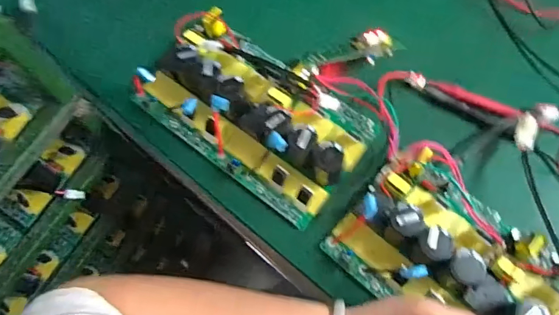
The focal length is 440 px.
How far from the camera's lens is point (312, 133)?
41.5cm

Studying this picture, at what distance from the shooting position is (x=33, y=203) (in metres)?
0.557

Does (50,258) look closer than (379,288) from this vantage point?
No

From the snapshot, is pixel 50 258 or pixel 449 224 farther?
pixel 50 258

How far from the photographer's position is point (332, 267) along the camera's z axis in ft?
1.394

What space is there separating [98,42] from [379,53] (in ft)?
1.136

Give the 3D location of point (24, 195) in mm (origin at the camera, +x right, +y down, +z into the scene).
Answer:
(-312, 46, 539)

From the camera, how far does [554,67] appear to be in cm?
47.0

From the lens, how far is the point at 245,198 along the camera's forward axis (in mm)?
463

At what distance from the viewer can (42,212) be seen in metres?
0.556

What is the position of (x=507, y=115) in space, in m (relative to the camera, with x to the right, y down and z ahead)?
(0.231, -0.043, 0.439)

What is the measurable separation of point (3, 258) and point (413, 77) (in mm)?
541

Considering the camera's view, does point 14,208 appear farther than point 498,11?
Yes

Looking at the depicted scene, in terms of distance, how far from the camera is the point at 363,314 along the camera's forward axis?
0.351m

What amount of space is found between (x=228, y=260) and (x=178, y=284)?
70.4cm

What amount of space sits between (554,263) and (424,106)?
19.5 centimetres

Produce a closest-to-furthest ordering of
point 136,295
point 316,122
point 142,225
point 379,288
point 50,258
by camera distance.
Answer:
1. point 136,295
2. point 379,288
3. point 316,122
4. point 50,258
5. point 142,225

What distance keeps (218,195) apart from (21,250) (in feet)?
0.845

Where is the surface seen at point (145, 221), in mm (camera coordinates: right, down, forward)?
(-251, 120, 825)

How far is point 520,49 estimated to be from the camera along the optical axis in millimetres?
487

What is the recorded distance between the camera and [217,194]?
0.478 m

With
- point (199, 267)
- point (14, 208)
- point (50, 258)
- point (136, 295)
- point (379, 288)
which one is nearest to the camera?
point (136, 295)

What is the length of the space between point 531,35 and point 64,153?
58.2 cm
